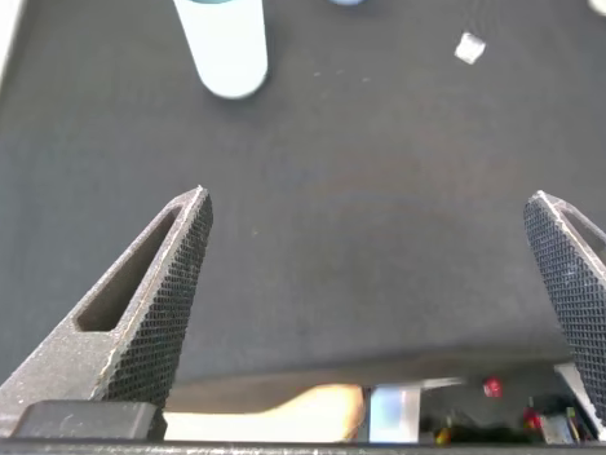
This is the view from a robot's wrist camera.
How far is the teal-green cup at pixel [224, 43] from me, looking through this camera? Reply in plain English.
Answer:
From the lens, the teal-green cup at pixel [224, 43] is about 33.6 centimeters away.
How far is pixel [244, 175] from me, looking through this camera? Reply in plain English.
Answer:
From the lens, pixel [244, 175] is about 36.2 centimeters away.
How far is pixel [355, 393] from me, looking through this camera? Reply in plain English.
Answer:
From the lens, pixel [355, 393] is about 29.3 centimeters away.
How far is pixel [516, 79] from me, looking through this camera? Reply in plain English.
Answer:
From the lens, pixel [516, 79] is about 40.8 centimeters away.
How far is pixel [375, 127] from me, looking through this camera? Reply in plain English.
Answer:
From the lens, pixel [375, 127] is about 38.4 centimeters away.
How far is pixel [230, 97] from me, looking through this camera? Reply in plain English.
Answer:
From the lens, pixel [230, 97] is about 40.2 centimeters away.
